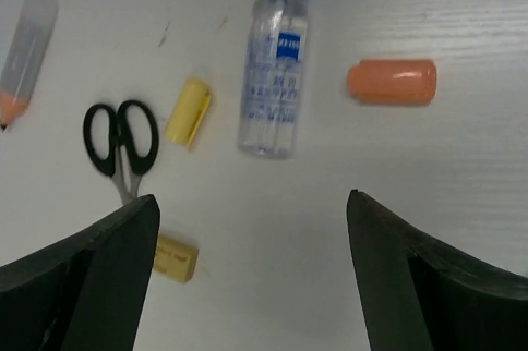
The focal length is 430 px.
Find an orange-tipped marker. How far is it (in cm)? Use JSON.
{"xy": [38, 13], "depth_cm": 29.8}
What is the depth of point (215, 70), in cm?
26.8
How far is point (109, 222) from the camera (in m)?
0.12
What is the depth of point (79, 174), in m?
0.31
